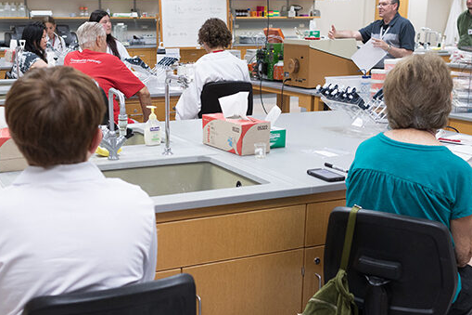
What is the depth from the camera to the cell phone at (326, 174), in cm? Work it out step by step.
Edges: (309, 168), (343, 180)
True size across the line of sight ≈ 12.7 cm
Size in pixels = √((343 - 309)² + (180 - 168)²) = 36 px
Focal length ≈ 530 px
Distance = focal length × true size / size in pixels = 530 × 12.7 / 36 = 187.0 cm
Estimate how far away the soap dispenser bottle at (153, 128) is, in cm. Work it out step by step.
Edges: (150, 105), (153, 145)
True size across the line of sight ≈ 18.3 cm
Size in pixels = √((153 - 150)² + (145 - 105)²) = 40 px
Distance = focal length × true size / size in pixels = 530 × 18.3 / 40 = 242.5 cm
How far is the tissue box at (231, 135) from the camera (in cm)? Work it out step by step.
Edges: (202, 131), (269, 139)
True size across the line of sight ≈ 28.6 cm
Size in pixels = √((269 - 202)² + (139 - 131)²) = 67 px
Distance = focal length × true size / size in pixels = 530 × 28.6 / 67 = 226.2 cm
